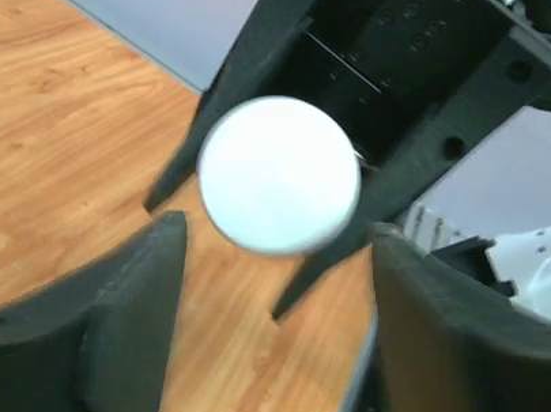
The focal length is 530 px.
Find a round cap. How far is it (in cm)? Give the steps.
Pixel: (279, 166)
Endpoints: (197, 176), (359, 176)
Span in the image = 359 - 197 = 162 px
True span ≈ 4.4 cm
Distance = focal length · true span / span in the image = 530 · 4.4 / 162 = 14.4 cm
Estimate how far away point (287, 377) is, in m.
0.434
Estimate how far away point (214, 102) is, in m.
0.180
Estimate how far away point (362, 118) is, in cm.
21.3
